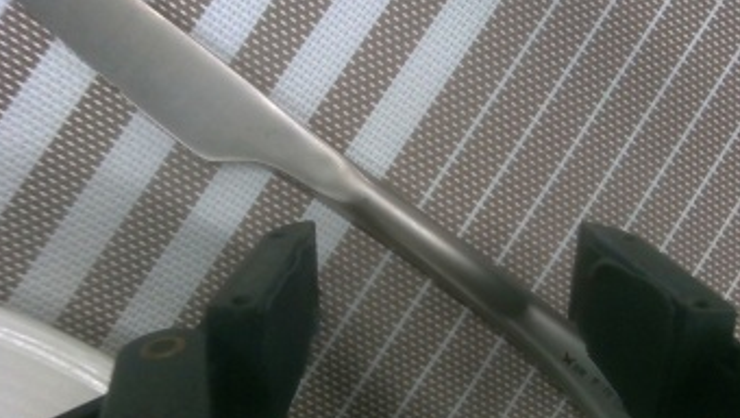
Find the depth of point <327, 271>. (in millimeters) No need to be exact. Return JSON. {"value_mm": 126}
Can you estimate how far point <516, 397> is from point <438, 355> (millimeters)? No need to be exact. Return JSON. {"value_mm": 27}
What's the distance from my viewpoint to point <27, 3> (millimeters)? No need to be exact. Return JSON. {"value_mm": 116}
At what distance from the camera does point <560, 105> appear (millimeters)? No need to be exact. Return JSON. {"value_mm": 129}
